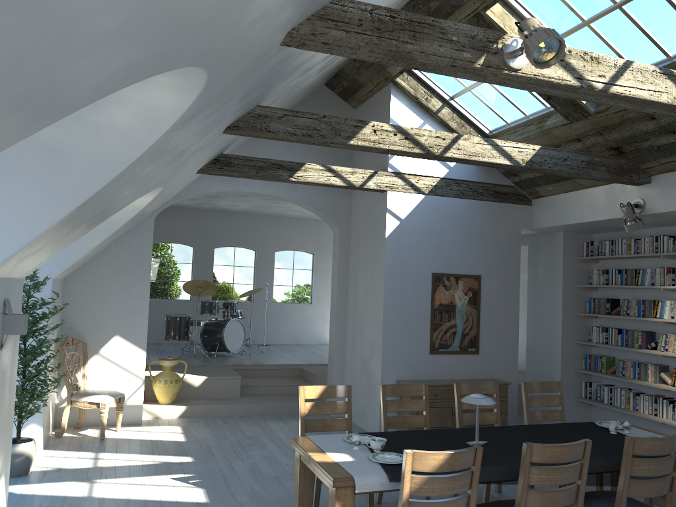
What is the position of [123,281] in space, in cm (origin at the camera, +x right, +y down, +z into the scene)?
(-275, 36, 749)

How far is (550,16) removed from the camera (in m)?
5.55

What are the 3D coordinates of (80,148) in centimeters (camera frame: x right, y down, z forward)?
(-135, -55, 307)

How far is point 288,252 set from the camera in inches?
539

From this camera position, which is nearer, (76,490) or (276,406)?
(76,490)

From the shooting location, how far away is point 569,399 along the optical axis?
324 inches

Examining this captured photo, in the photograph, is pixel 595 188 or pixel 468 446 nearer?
pixel 468 446

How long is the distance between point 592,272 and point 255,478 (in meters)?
5.46

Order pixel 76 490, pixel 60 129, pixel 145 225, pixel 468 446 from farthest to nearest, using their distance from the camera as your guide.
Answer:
pixel 145 225
pixel 76 490
pixel 468 446
pixel 60 129

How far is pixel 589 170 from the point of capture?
603 centimetres

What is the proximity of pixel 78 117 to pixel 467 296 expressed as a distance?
19.1ft

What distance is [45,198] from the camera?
10.4 feet

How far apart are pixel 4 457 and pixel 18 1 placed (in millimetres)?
3996

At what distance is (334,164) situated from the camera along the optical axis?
28.0ft

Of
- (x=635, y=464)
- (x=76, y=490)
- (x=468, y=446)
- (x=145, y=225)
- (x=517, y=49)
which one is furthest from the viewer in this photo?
(x=145, y=225)

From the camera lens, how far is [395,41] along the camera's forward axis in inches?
122

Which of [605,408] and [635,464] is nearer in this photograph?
[635,464]

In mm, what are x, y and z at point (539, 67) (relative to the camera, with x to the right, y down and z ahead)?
(1081, -1000, 3150)

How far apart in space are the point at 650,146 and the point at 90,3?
237 inches

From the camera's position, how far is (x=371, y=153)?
7989mm

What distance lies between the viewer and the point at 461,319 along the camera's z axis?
7.68 meters

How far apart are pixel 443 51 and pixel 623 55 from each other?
3.18 m

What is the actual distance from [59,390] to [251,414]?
8.23 ft
